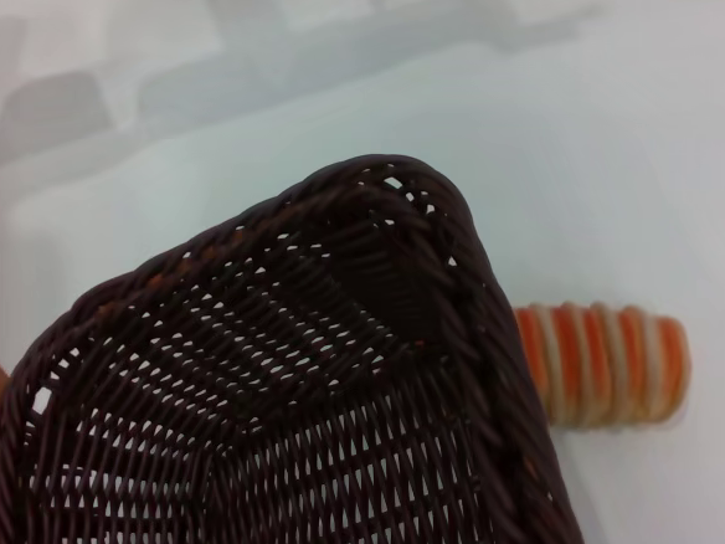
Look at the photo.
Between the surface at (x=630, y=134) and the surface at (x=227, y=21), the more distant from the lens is the surface at (x=227, y=21).
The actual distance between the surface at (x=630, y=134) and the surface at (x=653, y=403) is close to 0.165 meters.
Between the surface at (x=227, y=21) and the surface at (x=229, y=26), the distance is 0.005 meters.
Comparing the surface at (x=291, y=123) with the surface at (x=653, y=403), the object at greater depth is the surface at (x=291, y=123).
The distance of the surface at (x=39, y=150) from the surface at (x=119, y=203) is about 0.075 meters.
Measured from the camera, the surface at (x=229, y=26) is 0.515 meters away.
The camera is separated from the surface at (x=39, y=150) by 0.499 meters.
